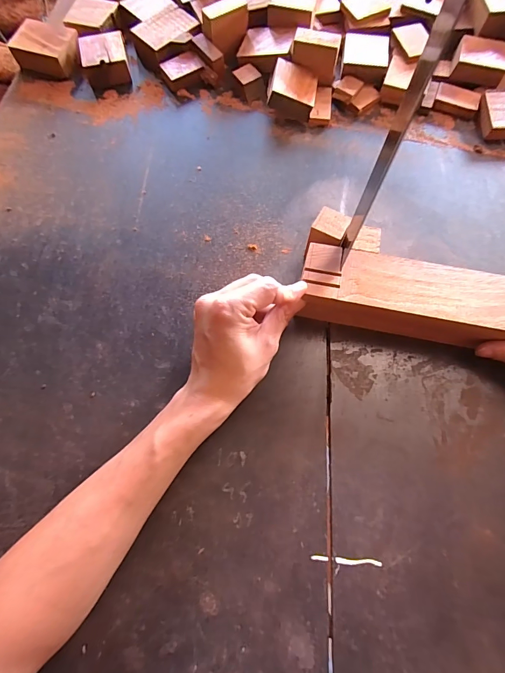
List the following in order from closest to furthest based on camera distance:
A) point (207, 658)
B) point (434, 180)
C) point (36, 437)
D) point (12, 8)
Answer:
point (207, 658)
point (36, 437)
point (434, 180)
point (12, 8)

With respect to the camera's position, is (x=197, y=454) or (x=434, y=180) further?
(x=434, y=180)

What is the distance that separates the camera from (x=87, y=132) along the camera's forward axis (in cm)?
45.4

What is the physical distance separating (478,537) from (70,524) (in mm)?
330

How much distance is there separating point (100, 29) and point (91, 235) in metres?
0.30

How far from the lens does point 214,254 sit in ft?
1.31

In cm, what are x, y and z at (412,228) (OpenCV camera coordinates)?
(18.0, -12.2, 40.7)

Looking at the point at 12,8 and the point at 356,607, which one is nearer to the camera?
the point at 356,607

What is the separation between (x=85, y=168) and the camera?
1.432ft

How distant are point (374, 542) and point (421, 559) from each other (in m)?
0.04

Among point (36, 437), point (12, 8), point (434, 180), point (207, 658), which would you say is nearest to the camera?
point (207, 658)

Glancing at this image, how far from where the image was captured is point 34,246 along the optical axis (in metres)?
0.40

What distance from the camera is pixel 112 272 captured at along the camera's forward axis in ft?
1.28

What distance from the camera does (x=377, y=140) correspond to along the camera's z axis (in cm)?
45.1

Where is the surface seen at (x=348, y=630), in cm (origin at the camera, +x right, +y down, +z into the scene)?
(7.7, 23.6, 29.0)

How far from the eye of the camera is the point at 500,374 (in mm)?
354

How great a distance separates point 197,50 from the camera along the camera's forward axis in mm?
467

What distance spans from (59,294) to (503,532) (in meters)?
0.48

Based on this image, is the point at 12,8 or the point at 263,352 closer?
the point at 263,352

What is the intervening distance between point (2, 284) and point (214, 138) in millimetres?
300

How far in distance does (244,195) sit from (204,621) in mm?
419

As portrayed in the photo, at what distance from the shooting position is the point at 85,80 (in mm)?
479

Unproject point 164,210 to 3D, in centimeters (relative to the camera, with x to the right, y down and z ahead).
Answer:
(-10.2, -14.6, 41.7)
